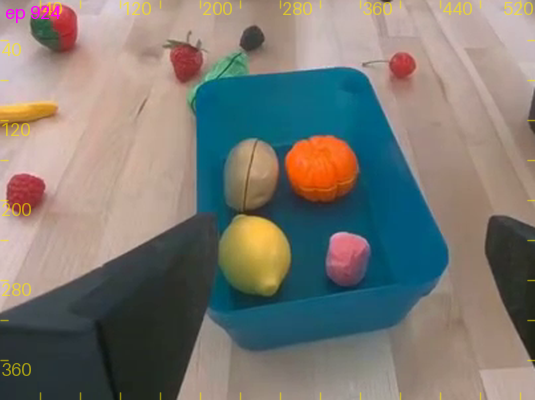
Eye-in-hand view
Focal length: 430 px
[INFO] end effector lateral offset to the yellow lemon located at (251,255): Left: 1.8 inches
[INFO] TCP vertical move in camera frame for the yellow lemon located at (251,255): Down
